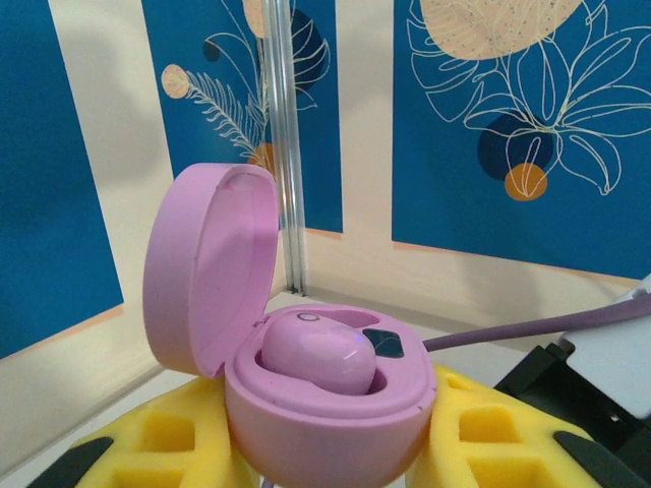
What's nearer the camera in this picture, point (619, 215) or the pink case at (328, 412)?
1) the pink case at (328, 412)
2) point (619, 215)
Answer: 1) the pink case at (328, 412)
Quick one: depth of point (96, 35)?
1) 512 mm
2) 820 mm
Answer: 1) 512 mm
point (198, 219) vs point (418, 320), which is further away
1) point (418, 320)
2) point (198, 219)
Answer: 1) point (418, 320)
